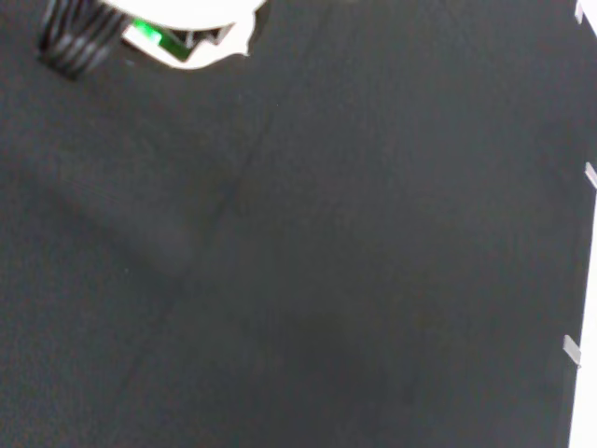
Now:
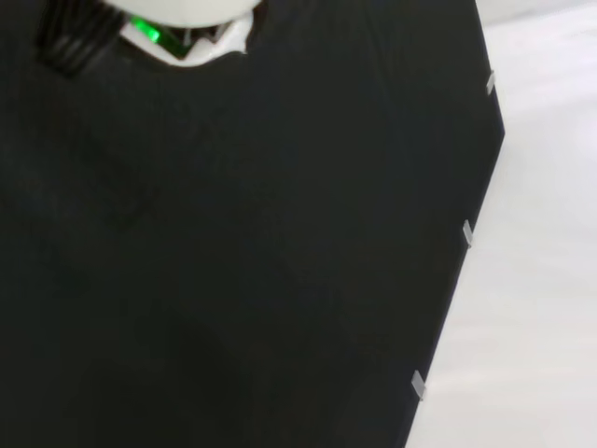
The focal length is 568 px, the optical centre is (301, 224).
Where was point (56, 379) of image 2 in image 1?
[172, 390]
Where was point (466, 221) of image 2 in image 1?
[588, 164]
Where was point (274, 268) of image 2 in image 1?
[376, 247]
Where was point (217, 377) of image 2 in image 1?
[340, 369]
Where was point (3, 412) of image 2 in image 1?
[125, 430]
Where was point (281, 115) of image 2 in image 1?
[348, 87]
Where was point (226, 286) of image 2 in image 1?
[327, 273]
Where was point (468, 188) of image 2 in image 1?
[581, 127]
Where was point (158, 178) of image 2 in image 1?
[232, 174]
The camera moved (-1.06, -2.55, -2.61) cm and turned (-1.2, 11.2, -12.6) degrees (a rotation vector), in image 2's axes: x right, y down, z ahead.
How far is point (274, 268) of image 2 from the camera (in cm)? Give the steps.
In image 1: (376, 247)
Lens distortion: small
Corrected for the turn = (376, 247) rotated by (1.2, -11.2, 12.6) degrees = (260, 239)
Disparity in y = 239 - 268 = -29 px
Pixels from centre = 239 - 224 = 15 px
Depth = (focal length * move down - pixels from centre * move ahead) / disparity = (568 * (-2.55) - 15 * (-2.61)) / (-29) = (-1448.4 - (-39.15)) / (-29) = -1409.25 / (-29) = 48.6 cm
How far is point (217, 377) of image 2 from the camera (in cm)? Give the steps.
In image 1: (340, 369)
Lens distortion: small
Corrected for the turn = (340, 369) rotated by (1.2, -11.2, 12.6) degrees = (198, 351)
Disparity in y = 351 - 377 = -26 px
Pixels from centre = 351 - 224 = 127 px
Depth = (focal length * move down - pixels from centre * move ahead) / disparity = (568 * (-2.55) - 127 * (-2.61)) / (-26) = (-1448.4 - (-331.47)) / (-26) = -1116.93 / (-26) = 43.0 cm
